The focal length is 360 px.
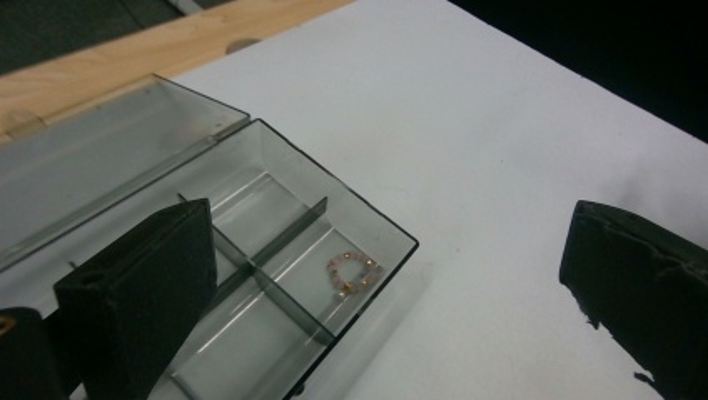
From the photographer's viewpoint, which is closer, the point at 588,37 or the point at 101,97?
the point at 101,97

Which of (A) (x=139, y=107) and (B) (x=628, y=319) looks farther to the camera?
(A) (x=139, y=107)

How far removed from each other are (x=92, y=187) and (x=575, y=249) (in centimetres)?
25.9

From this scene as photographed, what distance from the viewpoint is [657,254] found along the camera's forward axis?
0.063 meters

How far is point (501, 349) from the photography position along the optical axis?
0.212 meters

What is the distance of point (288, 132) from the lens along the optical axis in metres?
0.281

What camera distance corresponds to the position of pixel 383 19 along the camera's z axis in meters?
0.402

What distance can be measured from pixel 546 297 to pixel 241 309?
19.3 centimetres

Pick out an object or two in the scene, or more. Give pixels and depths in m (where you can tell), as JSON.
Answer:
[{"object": "box", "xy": [276, 250], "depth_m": 0.215}, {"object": "bead bracelet", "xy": [353, 275]}]

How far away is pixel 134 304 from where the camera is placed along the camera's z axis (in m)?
0.060

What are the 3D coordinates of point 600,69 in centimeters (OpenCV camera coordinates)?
(34.5, -18.4, 50.3)

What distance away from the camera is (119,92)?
272mm

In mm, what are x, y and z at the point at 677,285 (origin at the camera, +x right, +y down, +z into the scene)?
(53, 14, 59)

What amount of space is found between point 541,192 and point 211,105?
0.271 metres

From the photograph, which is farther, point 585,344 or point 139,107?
point 139,107

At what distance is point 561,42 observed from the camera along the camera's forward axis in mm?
520

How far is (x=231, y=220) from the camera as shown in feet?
0.749

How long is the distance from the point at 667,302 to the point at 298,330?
168 mm
